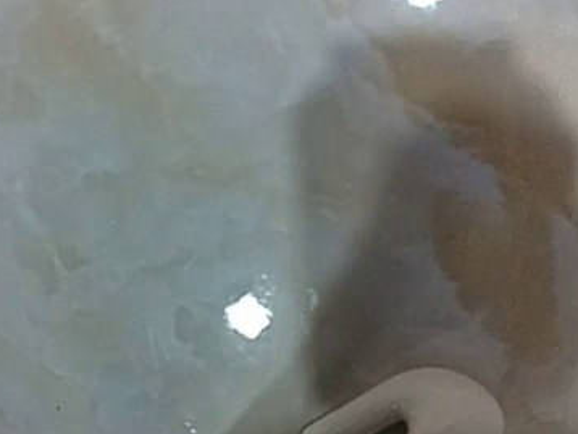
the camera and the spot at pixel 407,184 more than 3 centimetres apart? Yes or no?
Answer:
Yes
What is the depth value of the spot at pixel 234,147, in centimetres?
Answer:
7.9 centimetres from the camera.
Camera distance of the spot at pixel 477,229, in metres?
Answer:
I'd estimate 0.073 metres.
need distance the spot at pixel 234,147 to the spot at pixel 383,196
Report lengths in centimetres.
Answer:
approx 2.2 centimetres
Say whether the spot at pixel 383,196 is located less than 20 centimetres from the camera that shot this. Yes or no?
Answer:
Yes
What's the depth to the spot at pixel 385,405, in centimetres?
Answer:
I'd estimate 7.8 centimetres.
